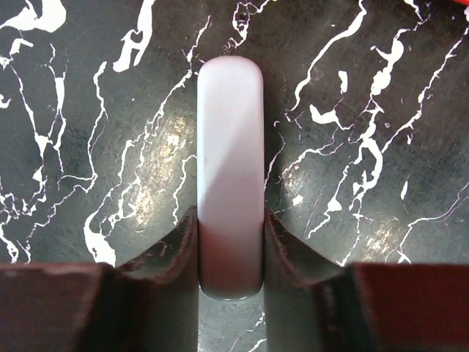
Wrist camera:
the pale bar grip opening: 2.7 cm
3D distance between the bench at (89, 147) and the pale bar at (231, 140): 9.6 cm
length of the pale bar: 9.9 cm
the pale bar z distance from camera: 11.5 cm
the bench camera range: 16.3 cm
